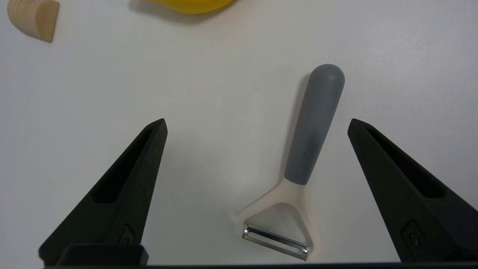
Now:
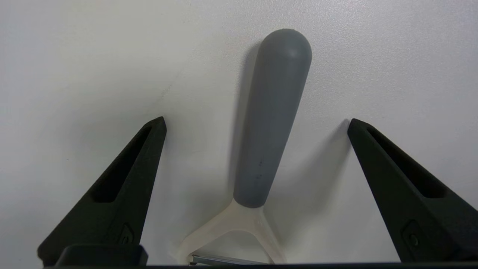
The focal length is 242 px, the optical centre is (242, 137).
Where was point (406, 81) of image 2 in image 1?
[419, 105]
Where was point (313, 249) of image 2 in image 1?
[344, 238]
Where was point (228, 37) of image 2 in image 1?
[290, 69]
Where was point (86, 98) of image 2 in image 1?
[195, 102]
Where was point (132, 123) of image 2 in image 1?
[221, 120]
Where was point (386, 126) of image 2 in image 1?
[405, 138]
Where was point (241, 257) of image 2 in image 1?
[283, 234]
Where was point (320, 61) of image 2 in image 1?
[352, 87]
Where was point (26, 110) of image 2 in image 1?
[159, 107]
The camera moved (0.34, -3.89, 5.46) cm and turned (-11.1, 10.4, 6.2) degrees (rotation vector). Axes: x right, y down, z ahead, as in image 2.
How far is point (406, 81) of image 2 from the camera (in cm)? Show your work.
Match in image 1: (419, 105)
Lens distortion: small
Corrected for the turn = (419, 105) rotated by (11.1, -10.4, -6.2) degrees = (359, 46)
Disparity in x = 359 - 406 = -47 px
Pixels from centre = 359 - 242 = 117 px
Depth = (focal length * move right - pixels from centre * move ahead) / disparity = (242 * 0.34 - 117 * 5.46) / (-47) = (82.28 - 638.82) / (-47) = -556.54 / (-47) = 11.8 cm
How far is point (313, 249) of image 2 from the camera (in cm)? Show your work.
Match in image 1: (344, 238)
Lens distortion: small
Corrected for the turn = (344, 238) rotated by (11.1, -10.4, -6.2) degrees = (298, 174)
Disparity in y = 174 - 249 = -75 px
Pixels from centre = 174 - 137 = 37 px
Depth = (focal length * move down - pixels from centre * move ahead) / disparity = (242 * (-3.89) - 37 * 5.46) / (-75) = (-941.38 - 202.02) / (-75) = -1143.4 / (-75) = 15.2 cm
